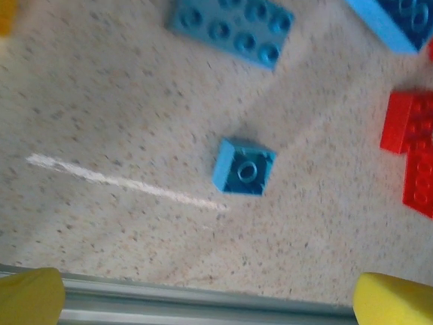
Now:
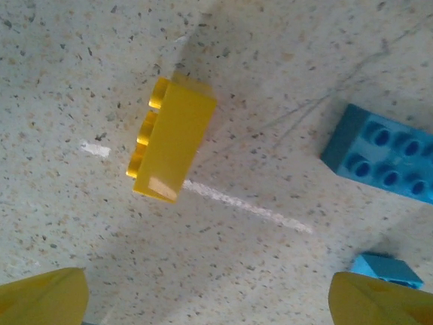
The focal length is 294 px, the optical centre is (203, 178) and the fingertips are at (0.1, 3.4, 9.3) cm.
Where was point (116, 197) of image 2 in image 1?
out of view
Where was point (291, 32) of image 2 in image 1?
out of view
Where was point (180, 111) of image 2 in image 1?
out of view
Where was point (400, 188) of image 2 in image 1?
[235, 44]
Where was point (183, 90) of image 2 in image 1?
out of view
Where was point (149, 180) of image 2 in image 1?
out of view
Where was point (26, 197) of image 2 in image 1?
out of view
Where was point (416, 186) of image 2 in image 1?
[248, 41]
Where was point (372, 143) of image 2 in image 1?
out of view
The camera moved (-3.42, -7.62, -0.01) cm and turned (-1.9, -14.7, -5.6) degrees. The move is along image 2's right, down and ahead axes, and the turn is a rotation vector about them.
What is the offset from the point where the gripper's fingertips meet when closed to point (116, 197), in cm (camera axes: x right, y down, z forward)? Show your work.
Same point in image 1: out of view, so can't triangulate
Depth by eye ≈ 16.1 cm
Right of the camera = (x − centre x) × depth ÷ focal length = (116 − 203) × 16.1 ÷ 294 = -4.8 cm
Down from the camera = (y − centre y) × depth ÷ focal length = (197 − 178) × 16.1 ÷ 294 = 1.0 cm
Offset = (right, down, depth) − fingertips = (-4.8, 1.0, 16.1) − (0.1, 3.4, 9.3) = (-4.9, -2.4, 6.8) cm
Between the fingers? no
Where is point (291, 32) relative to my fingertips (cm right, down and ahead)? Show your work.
Same point in image 1: out of view, so can't triangulate
Depth by eye ≈ 12.7 cm
Right of the camera = (x − centre x) × depth ÷ focal length = (291 − 203) × 12.7 ÷ 294 = 3.8 cm
Down from the camera = (y − centre y) × depth ÷ focal length = (32 − 178) × 12.7 ÷ 294 = -6.3 cm
Offset = (right, down, depth) − fingertips = (3.8, -6.3, 12.7) − (0.1, 3.4, 9.3) = (3.7, -9.7, 3.4) cm
Between the fingers? no
